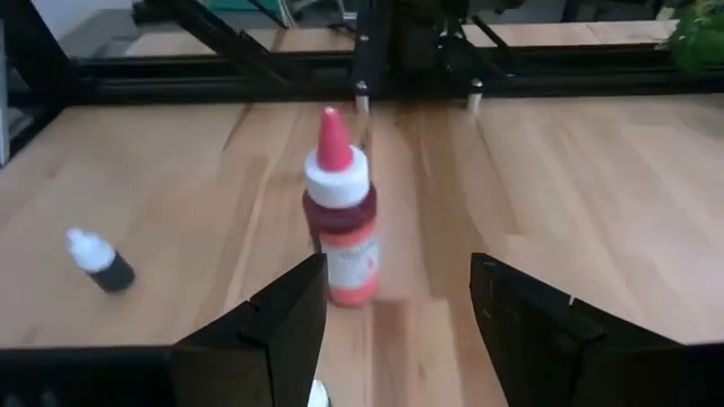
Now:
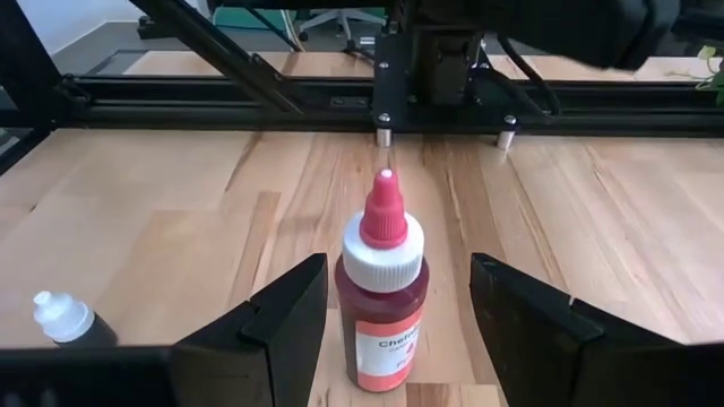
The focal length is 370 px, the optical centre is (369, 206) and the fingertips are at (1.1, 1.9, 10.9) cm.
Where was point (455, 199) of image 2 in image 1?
[425, 159]
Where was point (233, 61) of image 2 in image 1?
[223, 39]
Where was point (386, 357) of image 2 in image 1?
[349, 269]
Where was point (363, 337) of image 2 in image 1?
[328, 250]
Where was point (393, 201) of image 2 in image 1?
[341, 136]
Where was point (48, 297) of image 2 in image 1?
[79, 234]
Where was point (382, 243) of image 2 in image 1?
[334, 169]
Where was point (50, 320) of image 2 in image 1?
[82, 252]
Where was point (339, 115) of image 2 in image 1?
[322, 86]
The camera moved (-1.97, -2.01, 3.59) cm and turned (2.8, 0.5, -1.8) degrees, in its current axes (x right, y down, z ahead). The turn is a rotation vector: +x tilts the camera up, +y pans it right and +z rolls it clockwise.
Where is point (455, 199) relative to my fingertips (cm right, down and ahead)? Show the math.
Match in image 1: (425, 159)
Lens distortion: small
With the camera's turn undone = (425, 159) rotated by (-2.8, -0.5, 1.8) degrees = (423, 179)
Parallax in x = 423 - 455 = -32 px
Pixels from centre = 423 - 369 = 54 px
Depth = (focal length · move right - pixels from centre · move ahead) / parallax = (370 · (-1.97) - 54 · 3.59) / (-32) = (-728.9 - 193.86) / (-32) = -922.76 / (-32) = 28.8 cm
Right of the camera = (x - centre x) · depth / focal length = (455 - 369) · 28.8 / 370 = 6.7 cm
Down from the camera = (y - centre y) · depth / focal length = (199 - 206) · 28.8 / 370 = -0.5 cm
Offset = (right, down, depth) - fingertips = (6.7, -0.5, 28.8) - (1.1, 1.9, 10.9) = (5.6, -2.4, 17.9) cm
Would the fingertips close on that exact spot? no
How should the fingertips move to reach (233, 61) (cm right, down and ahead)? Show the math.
Match in image 1: (223, 39)
Lens distortion: small
With the camera's turn undone = (223, 39) rotated by (-2.8, -0.5, 1.8) degrees = (227, 55)
Parallax in x = 227 - 233 = -6 px, too small to triangulate
Depth by eye ≈ 29.5 cm
Right of the camera = (x - centre x) · depth / focal length = (233 - 369) · 29.5 / 370 = -10.8 cm
Down from the camera = (y - centre y) · depth / focal length = (61 - 206) · 29.5 / 370 = -11.6 cm
Offset = (right, down, depth) - fingertips = (-10.8, -11.6, 29.5) - (1.1, 1.9, 10.9) = (-11.9, -13.5, 18.6) cm
Would the fingertips close on that exact spot? no
